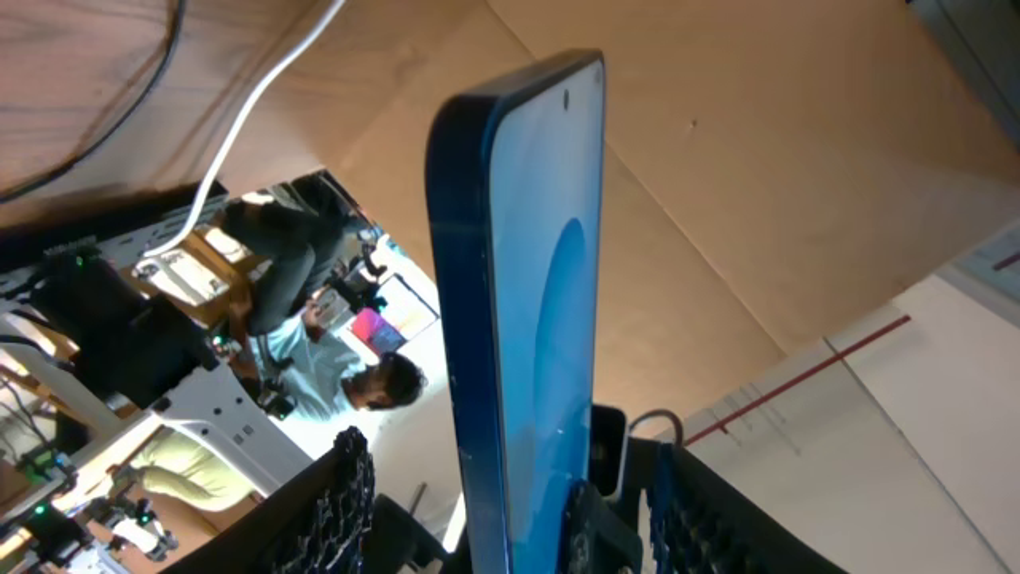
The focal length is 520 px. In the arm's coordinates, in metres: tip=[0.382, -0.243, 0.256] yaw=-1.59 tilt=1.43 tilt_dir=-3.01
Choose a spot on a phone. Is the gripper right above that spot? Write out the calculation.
Phone: at (518, 129)
Spot straight below the gripper: (508, 471)
Gap right in the image: about 0.043 m
Gap up in the image: about 0.016 m
Image right, in the arm's axes = (cos(yaw), sin(yaw)) = (cos(-1.59), sin(-1.59)) = (-0.019, -1.000)
Image up, in the arm's axes = (-sin(yaw), cos(yaw)) = (1.000, -0.019)
Move = gap right * image right + gap up * image up = 0.043 * (-0.019, -1.000) + 0.016 * (1.000, -0.019) = (0.015, -0.043) m
New position = tip + move = (0.382, -0.243) + (0.015, -0.043) = (0.397, -0.286) m
Distance to move = sqrt(0.015^2 + (-0.043)^2) = 0.046 m
Lined up (within 0.02 m)? 0.046 >= 0.02, so no
